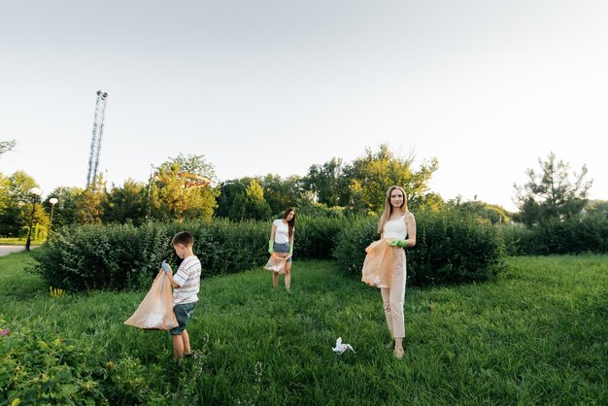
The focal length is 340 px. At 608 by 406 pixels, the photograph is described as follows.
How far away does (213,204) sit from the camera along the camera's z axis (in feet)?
118

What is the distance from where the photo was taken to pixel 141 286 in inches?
347

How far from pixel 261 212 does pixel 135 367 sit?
48665mm

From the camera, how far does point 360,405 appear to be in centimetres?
297

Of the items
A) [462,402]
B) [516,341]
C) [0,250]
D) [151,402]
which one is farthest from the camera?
[0,250]

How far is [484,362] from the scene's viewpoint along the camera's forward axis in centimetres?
361

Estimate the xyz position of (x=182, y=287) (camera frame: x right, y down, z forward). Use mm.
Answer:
(-1338, 933, 3725)

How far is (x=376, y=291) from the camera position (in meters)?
7.26

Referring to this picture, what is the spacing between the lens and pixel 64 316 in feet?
18.1

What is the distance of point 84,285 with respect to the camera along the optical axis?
29.2ft

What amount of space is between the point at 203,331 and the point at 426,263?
5413 millimetres

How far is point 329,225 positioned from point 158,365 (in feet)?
40.4

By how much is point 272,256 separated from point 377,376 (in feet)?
15.9

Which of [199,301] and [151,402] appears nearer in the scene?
[151,402]

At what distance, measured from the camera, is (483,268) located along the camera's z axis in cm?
819

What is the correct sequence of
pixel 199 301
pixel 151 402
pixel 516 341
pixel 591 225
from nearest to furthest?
pixel 151 402
pixel 516 341
pixel 199 301
pixel 591 225

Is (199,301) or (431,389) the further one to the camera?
(199,301)

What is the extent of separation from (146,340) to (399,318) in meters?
3.12

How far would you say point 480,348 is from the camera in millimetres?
4004

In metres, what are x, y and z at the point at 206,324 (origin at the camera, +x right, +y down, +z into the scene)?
(-1.41, 1.76, 4.89)

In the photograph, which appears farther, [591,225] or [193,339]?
[591,225]

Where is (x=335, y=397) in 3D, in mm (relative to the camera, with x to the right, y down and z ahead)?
(284, 1754, 3055)

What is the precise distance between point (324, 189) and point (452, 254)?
160 ft
